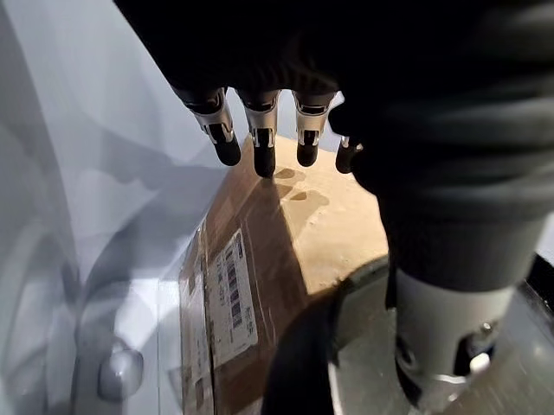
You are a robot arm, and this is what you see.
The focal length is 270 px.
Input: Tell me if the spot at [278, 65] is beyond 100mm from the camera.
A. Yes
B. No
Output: B
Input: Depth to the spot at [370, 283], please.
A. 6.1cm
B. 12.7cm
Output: B
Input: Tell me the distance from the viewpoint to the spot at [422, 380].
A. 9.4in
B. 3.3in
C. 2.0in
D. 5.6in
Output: B
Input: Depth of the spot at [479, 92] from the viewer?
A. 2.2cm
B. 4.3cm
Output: B
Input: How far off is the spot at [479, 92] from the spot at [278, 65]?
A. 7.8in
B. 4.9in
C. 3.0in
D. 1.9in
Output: D
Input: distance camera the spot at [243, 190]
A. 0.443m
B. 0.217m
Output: B
